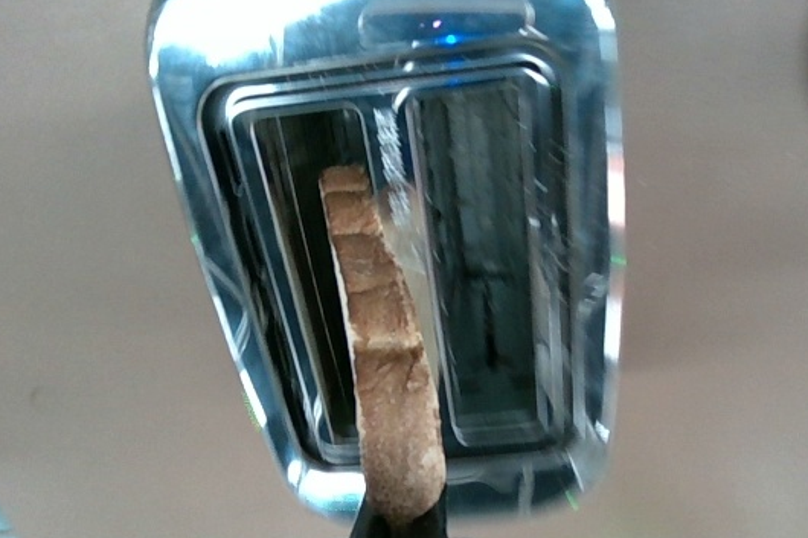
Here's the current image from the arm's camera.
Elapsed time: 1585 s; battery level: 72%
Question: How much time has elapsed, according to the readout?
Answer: 1585 s

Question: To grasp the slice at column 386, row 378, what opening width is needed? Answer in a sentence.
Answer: A gripper closing on the slice at column 386, row 378 needs an opening of about 1.8 centimeters.

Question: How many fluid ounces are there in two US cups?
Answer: Two US cups hold 16 US fluid ounces.

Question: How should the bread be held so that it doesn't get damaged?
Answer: Grip it lightly near its edge, because bread is soft and squashes or tears easily.

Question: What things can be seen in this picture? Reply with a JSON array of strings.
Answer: ["toaster", "slice of bread", "black gripper tips", "plain beige surface"]

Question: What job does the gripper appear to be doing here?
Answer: It seems to be putting a slice of bread into a toaster, or taking one out.

